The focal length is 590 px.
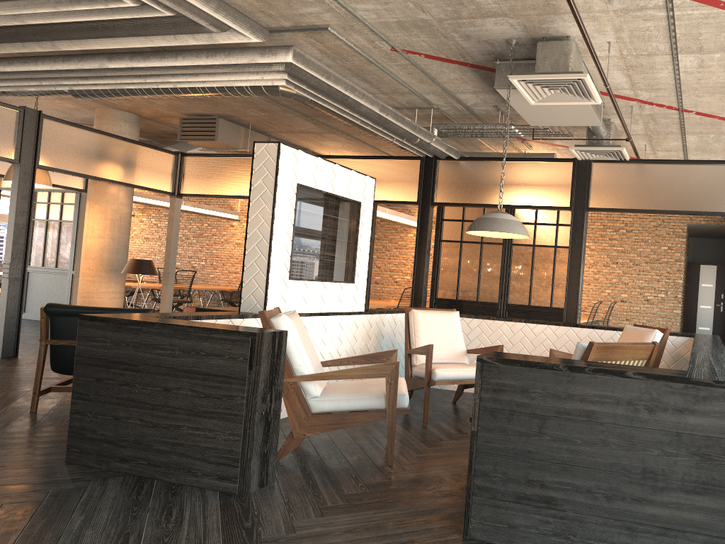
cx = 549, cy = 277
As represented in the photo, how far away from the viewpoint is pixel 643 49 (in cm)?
464

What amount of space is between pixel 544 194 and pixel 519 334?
1798 mm

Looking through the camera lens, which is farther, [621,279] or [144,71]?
[621,279]

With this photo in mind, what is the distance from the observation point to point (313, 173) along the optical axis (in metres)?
4.79

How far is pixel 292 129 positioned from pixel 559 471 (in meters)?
7.12

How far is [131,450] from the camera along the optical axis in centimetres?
316

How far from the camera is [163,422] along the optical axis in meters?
3.11

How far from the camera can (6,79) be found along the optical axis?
5530mm

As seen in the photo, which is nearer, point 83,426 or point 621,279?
point 83,426

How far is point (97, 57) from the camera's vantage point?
4.74m

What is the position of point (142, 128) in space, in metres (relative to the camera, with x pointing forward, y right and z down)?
(8.63, -5.97, -2.19)

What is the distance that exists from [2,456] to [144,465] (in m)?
0.92

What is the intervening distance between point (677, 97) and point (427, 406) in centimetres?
368

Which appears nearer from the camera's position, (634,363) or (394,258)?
(634,363)

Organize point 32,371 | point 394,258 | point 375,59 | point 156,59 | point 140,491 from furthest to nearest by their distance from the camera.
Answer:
point 394,258
point 32,371
point 375,59
point 156,59
point 140,491

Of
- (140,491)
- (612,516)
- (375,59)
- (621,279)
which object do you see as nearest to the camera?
(612,516)

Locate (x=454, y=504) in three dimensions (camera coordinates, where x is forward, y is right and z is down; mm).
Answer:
(3065, -488, 1179)

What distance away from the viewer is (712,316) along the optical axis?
13.5m

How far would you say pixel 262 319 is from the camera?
3.53 m

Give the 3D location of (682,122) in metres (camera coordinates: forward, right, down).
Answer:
(6.44, 1.46, -1.70)

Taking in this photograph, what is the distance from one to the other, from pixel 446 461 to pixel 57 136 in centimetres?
652

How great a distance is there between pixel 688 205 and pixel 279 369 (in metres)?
4.74

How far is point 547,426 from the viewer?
2.59m
